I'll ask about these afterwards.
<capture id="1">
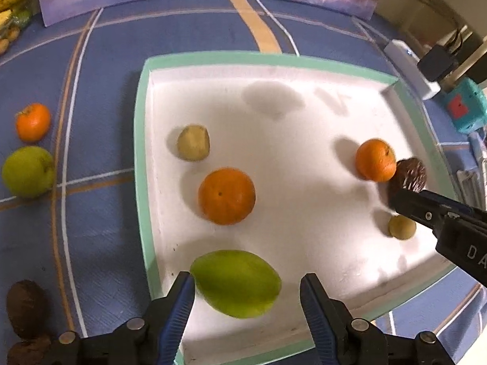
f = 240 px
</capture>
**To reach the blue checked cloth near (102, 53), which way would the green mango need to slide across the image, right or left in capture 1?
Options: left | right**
left

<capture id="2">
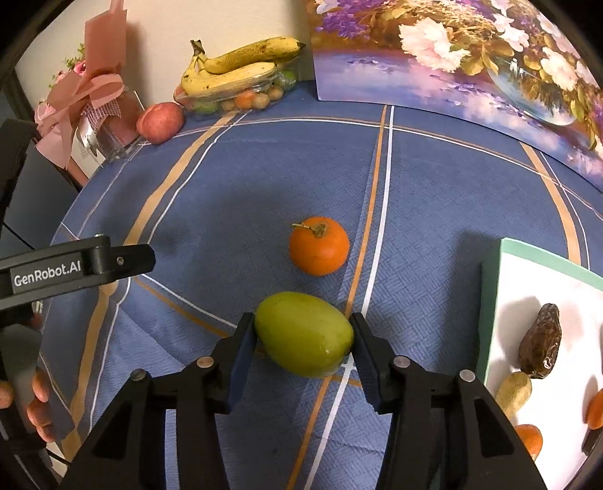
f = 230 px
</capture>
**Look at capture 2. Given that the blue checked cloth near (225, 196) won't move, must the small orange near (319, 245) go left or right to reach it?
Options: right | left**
left

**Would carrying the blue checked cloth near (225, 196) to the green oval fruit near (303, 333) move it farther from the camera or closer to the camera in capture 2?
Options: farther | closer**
closer

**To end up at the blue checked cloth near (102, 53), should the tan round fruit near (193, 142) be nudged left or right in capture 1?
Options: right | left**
left

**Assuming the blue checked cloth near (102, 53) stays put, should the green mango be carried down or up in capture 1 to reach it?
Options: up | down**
up

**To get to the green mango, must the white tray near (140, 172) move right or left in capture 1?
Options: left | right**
right

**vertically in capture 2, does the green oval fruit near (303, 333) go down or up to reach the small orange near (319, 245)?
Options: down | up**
up

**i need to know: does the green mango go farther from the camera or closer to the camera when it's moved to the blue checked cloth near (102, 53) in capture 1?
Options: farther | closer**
farther

